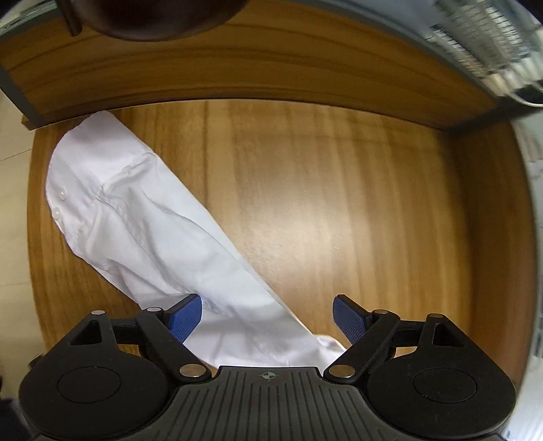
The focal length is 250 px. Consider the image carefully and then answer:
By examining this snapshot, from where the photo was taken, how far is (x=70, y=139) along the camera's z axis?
0.535 ft

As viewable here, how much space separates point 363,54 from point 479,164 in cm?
28.6

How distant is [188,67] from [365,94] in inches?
7.14

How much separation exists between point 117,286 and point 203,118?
0.168 metres

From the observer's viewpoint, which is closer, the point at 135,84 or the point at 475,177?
the point at 135,84

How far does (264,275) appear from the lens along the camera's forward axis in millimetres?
220

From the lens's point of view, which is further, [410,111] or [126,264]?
[410,111]

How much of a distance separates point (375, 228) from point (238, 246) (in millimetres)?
153

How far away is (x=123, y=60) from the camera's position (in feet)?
0.421

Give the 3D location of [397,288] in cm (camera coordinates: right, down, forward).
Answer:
(15.0, 7.0, 27.0)

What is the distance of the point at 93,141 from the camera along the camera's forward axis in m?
0.173

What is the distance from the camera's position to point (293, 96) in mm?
232

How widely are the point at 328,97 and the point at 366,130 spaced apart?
69 mm

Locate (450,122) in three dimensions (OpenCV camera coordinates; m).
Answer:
(0.278, -0.167, 0.296)

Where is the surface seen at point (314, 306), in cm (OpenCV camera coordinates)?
(4.0, 7.4, 23.2)

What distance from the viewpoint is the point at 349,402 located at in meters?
0.047

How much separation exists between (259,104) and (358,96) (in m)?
0.109

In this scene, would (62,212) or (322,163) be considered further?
(322,163)

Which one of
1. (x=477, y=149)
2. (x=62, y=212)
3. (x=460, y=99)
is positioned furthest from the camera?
(x=477, y=149)

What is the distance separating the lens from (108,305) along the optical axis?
0.565ft

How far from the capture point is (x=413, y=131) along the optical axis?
12.09 inches

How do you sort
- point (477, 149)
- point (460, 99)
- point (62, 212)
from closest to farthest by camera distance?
1. point (62, 212)
2. point (460, 99)
3. point (477, 149)

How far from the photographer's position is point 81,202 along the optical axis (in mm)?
167
